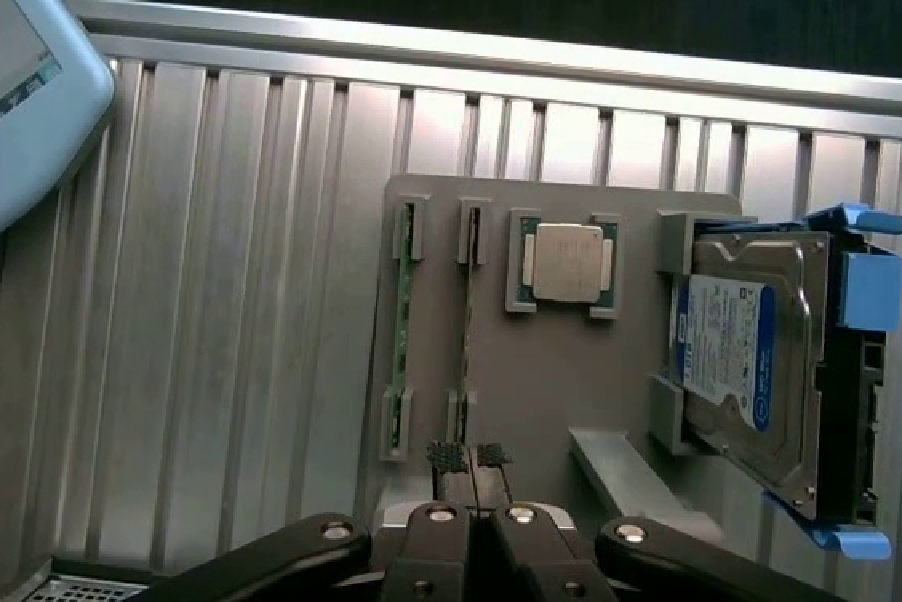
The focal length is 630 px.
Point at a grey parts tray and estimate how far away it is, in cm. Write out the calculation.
Position in the image: (554, 365)
Endpoints: (374, 342), (664, 360)
Apparent size = sqrt((664 - 374)**2 + (360 - 342)**2) = 291 px
Physical size ~ 17.0 cm
Depth = focal length * physical size / apparent size = 630 * 17.0 / 291 = 36.8 cm
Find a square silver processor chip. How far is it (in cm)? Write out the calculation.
Position in the image: (568, 248)
Endpoints: (566, 301), (569, 225)
Apparent size = sqrt((569 - 566)**2 + (301 - 225)**2) = 76 px
Physical size ~ 4.3 cm
Depth = focal length * physical size / apparent size = 630 * 4.3 / 76 = 35.6 cm
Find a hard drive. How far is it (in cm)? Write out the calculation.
Position in the image: (781, 381)
Endpoints: (769, 490), (782, 231)
Apparent size = sqrt((782 - 769)**2 + (490 - 231)**2) = 259 px
Physical size ~ 10.1 cm
Depth = focal length * physical size / apparent size = 630 * 10.1 / 259 = 24.6 cm
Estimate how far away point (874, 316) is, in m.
0.213
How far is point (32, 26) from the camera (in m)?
0.345
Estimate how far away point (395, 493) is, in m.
0.354
